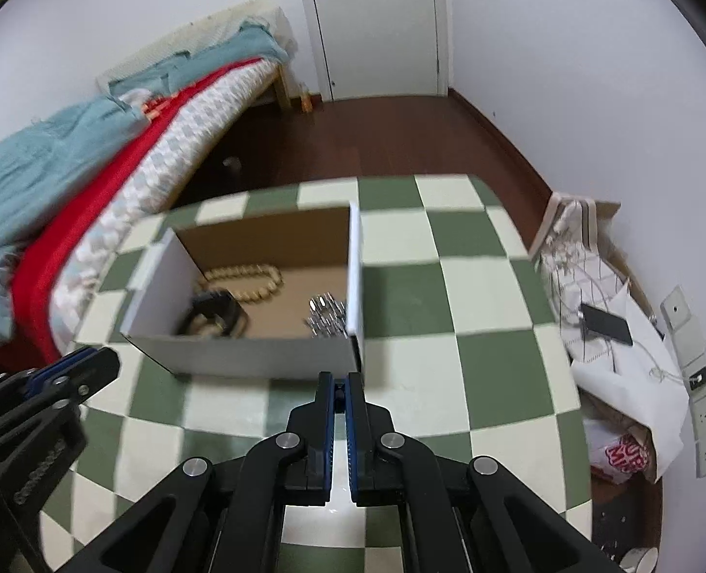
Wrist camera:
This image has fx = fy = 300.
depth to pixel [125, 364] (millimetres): 245
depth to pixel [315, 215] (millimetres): 249
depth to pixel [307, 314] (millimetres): 263
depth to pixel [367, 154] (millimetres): 1326
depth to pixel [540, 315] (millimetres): 239
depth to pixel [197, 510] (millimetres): 41
